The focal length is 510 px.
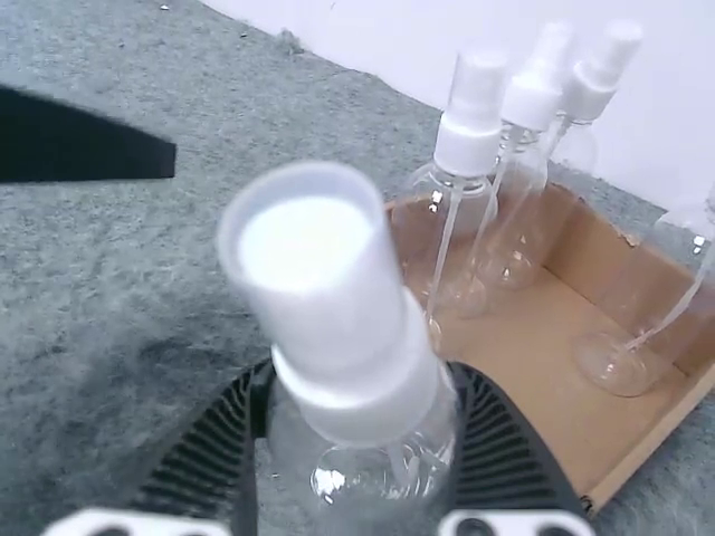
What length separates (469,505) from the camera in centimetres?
8.2

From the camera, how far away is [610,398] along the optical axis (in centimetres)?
22.8

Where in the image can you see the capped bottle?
(336, 370)

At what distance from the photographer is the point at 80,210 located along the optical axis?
264 millimetres

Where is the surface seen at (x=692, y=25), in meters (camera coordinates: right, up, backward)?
(0.215, 0.153, -0.318)

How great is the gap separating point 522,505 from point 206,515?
0.163 ft

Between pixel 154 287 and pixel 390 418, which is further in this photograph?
pixel 154 287

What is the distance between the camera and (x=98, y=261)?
0.787 feet

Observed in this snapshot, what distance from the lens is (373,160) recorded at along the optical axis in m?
0.342

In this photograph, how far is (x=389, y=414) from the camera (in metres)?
0.097

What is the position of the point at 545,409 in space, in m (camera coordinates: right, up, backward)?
(0.084, -0.062, -0.221)

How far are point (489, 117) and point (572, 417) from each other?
13.8 centimetres

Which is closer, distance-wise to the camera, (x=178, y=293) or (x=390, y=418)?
(x=390, y=418)

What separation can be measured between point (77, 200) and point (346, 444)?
0.230m

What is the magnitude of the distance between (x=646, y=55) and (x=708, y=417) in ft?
0.785

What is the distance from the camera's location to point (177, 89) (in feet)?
1.227

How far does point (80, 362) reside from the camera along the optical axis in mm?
202
